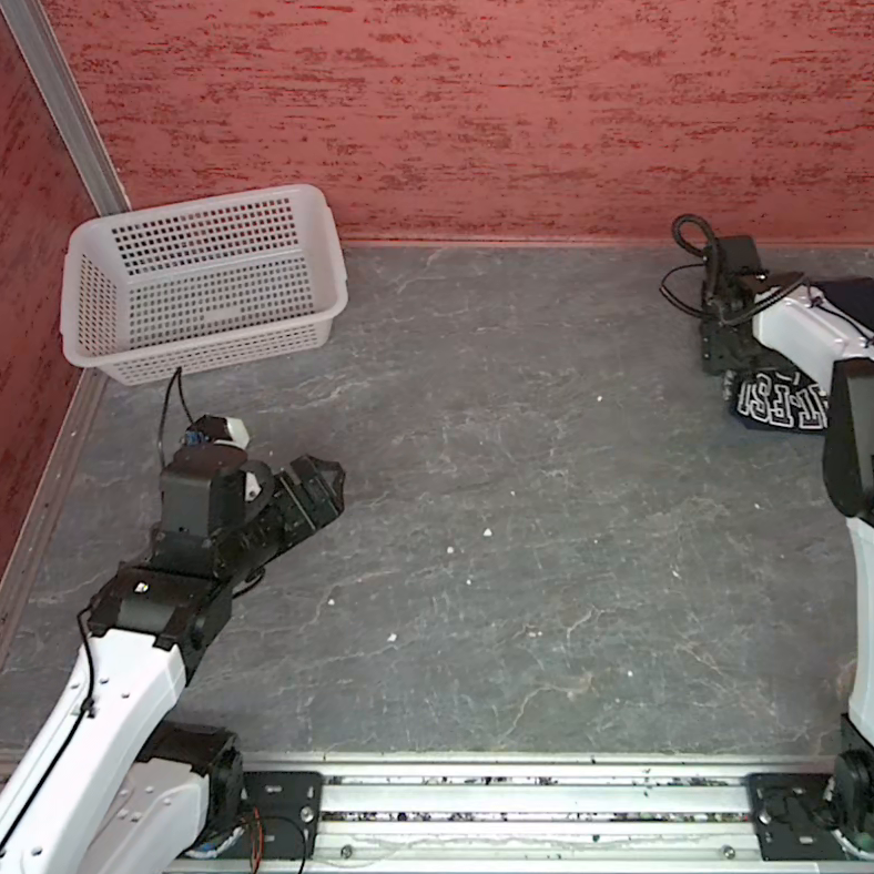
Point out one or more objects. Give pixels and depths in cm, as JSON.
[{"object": "aluminium front rail", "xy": [437, 819], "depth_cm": 76.4}, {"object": "white plastic laundry basket", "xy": [158, 292], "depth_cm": 116.8}]
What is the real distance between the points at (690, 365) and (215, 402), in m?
0.64
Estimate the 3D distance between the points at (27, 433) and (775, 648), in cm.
91.6
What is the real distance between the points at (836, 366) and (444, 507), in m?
0.49
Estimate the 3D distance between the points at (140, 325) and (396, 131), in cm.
45.3
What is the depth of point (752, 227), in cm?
125.4
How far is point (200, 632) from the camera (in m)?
0.58
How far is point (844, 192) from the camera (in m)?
1.20
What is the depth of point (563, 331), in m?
1.14
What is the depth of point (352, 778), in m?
0.79
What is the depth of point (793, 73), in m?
1.04
